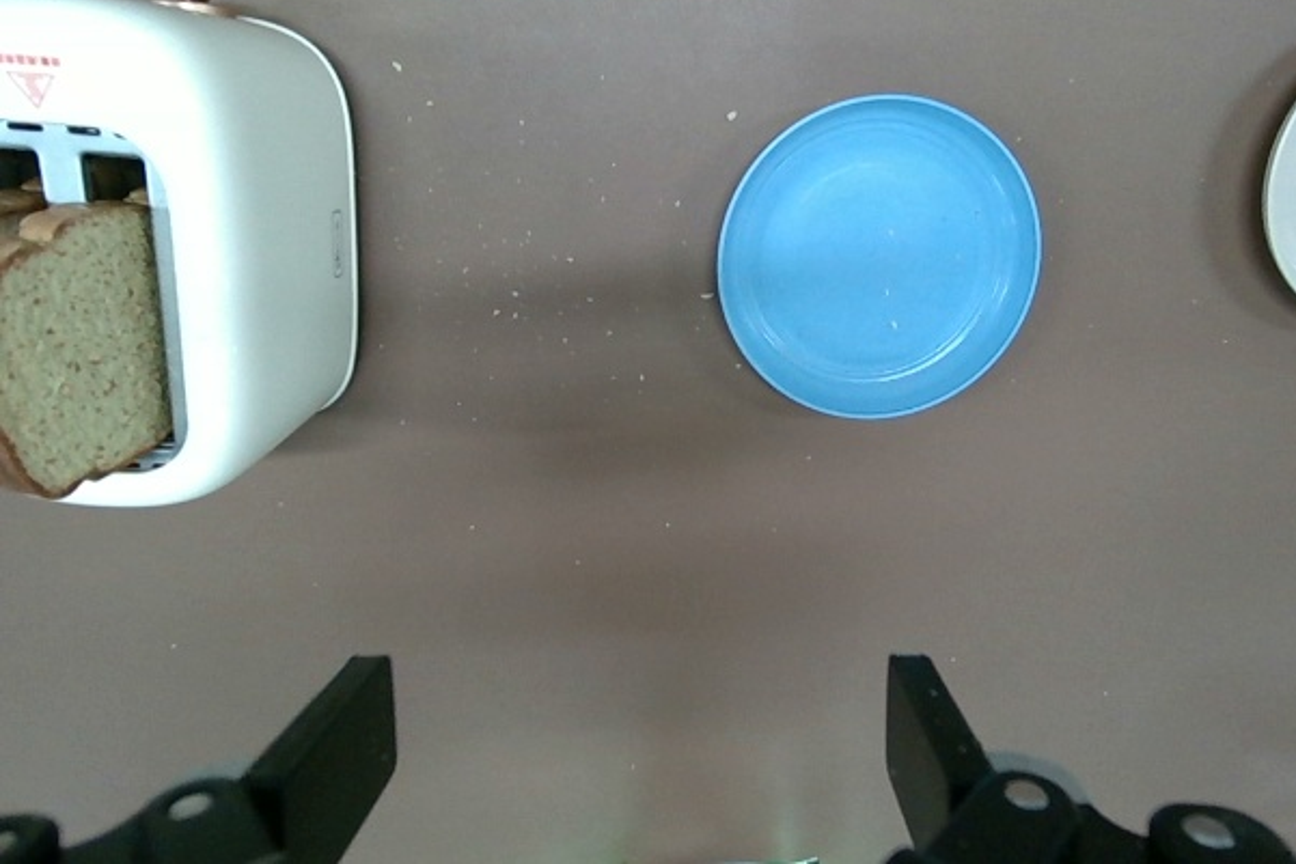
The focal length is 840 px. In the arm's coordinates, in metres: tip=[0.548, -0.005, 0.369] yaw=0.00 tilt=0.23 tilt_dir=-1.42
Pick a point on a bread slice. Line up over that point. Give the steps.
Bread slice: pixel (83, 367)
Going straight down, the gripper lands at: (657, 269)
Error right in the image ≈ -0.226 m
Error up in the image ≈ 0.009 m (measured parallel to the ground, though from here the point appears below the landing spot)
Image right, in the arm's axes = (cos(yaw), sin(yaw)) = (cos(0.00), sin(0.00)) = (1.000, 0.000)
Image up, in the arm's axes = (-sin(yaw), cos(yaw)) = (0.000, 1.000)
Move = error right * image right + error up * image up = -0.226 * (1.000, 0.000) + 0.009 * (0.000, 1.000) = (-0.226, 0.009) m
Goal = tip + move = (0.548, -0.005) + (-0.226, 0.009) = (0.322, 0.004) m
Length of the move = sqrt((-0.226)^2 + 0.009^2) = 0.226 m
Lined up before moving (within 0.02 m)? 0.226 >= 0.02, so no
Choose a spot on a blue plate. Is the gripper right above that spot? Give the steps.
Blue plate: pixel (878, 244)
Going straight down, the gripper lands at: (657, 269)
Error right in the image ≈ 0.138 m
Error up in the image ≈ 0.013 m
Image right, in the arm's axes = (cos(yaw), sin(yaw)) = (cos(0.00), sin(0.00)) = (1.000, 0.000)
Image up, in the arm's axes = (-sin(yaw), cos(yaw)) = (0.000, 1.000)
Move = error right * image right + error up * image up = 0.138 * (1.000, 0.000) + 0.013 * (0.000, 1.000) = (0.138, 0.013) m
Goal = tip + move = (0.548, -0.005) + (0.138, 0.013) = (0.686, 0.008) m
Length of the move = sqrt(0.138^2 + 0.013^2) = 0.139 m
Lined up (within 0.02 m)? 0.139 >= 0.02, so no
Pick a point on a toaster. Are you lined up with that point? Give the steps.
Toaster: pixel (188, 100)
Going straight down, the gripper lands at: (657, 269)
Error right in the image ≈ -0.185 m
Error up in the image ≈ 0.109 m
Image right, in the arm's axes = (cos(yaw), sin(yaw)) = (cos(0.00), sin(0.00)) = (1.000, 0.000)
Image up, in the arm's axes = (-sin(yaw), cos(yaw)) = (0.000, 1.000)
Move = error right * image right + error up * image up = -0.185 * (1.000, 0.000) + 0.109 * (0.000, 1.000) = (-0.185, 0.109) m
Goal = tip + move = (0.548, -0.005) + (-0.185, 0.109) = (0.363, 0.104) m
Length of the move = sqrt((-0.185)^2 + 0.109^2) = 0.215 m
Lined up (within 0.02 m)? 0.215 >= 0.02, so no
